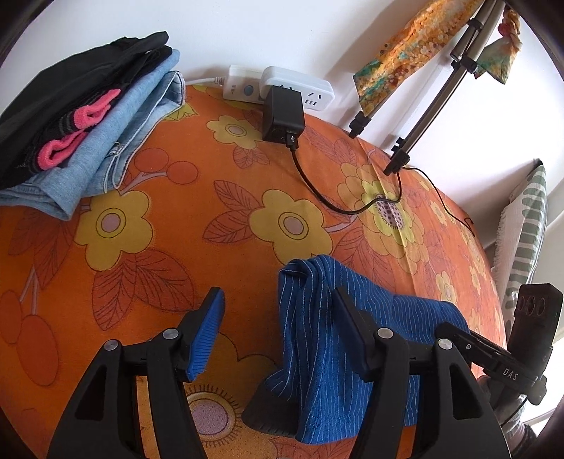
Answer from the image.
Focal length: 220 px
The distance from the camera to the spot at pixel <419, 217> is 303 mm.
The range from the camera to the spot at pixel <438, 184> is 461 mm.
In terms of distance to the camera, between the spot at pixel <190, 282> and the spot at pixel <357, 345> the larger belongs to the spot at pixel <190, 282>.
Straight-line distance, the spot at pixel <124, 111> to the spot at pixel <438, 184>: 655 mm.
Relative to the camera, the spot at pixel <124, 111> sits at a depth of 128 mm.
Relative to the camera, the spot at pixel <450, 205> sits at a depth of 460 mm.
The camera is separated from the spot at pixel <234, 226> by 163 mm.
